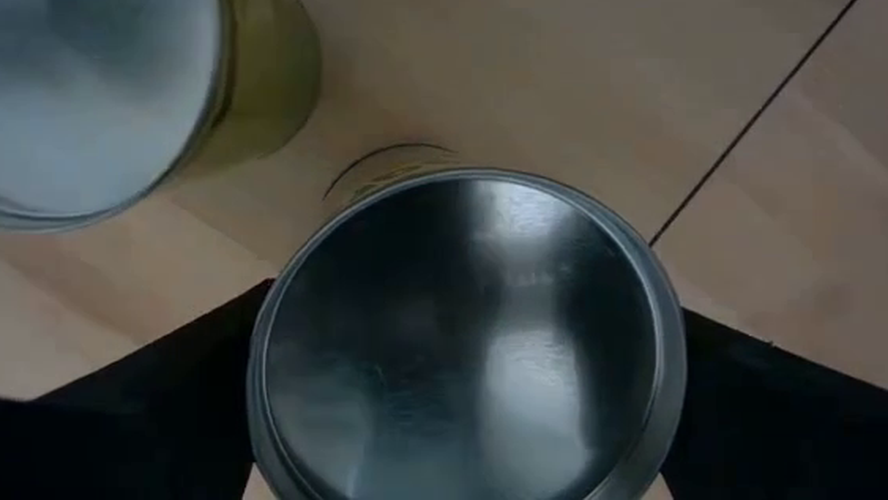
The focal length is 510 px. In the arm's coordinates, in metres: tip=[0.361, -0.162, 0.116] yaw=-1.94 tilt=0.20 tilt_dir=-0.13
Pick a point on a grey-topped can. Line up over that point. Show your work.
Grey-topped can: at (464, 343)
Where the gripper would land: (459, 310)
Offset right in the image ≈ -0.001 m
Offset up in the image ≈ 0.004 m
Image right, in the arm's axes = (cos(yaw), sin(yaw)) = (cos(-1.94), sin(-1.94)) = (-0.361, -0.933)
Image up, in the arm's axes = (-sin(yaw), cos(yaw)) = (0.933, -0.361)
Move = offset right * image right + offset up * image up = -0.001 * (-0.361, -0.933) + 0.004 * (0.933, -0.361) = (0.004, -0.001) m
Goal = tip + move = (0.361, -0.162) + (0.004, -0.001) = (0.365, -0.163) m
Distance to move = sqrt(0.004^2 + (-0.001)^2) = 0.004 m
Lined up to begin with (within 0.02 m)? 0.004 < 0.02, so yes
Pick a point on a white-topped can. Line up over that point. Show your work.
White-topped can: at (46, 59)
Where the gripper would land: (459, 310)
Offset right in the image ≈ -0.069 m
Offset up in the image ≈ 0.050 m
Image right, in the arm's axes = (cos(yaw), sin(yaw)) = (cos(-1.94), sin(-1.94)) = (-0.361, -0.933)
Image up, in the arm's axes = (-sin(yaw), cos(yaw)) = (0.933, -0.361)
Move = offset right * image right + offset up * image up = -0.069 * (-0.361, -0.933) + 0.050 * (0.933, -0.361) = (0.072, 0.046) m
Goal = tip + move = (0.361, -0.162) + (0.072, 0.046) = (0.433, -0.116) m
Distance to move = sqrt(0.072^2 + 0.046^2) = 0.085 m
Lined up to begin with (within 0.02 m)? 0.085 >= 0.02, so no
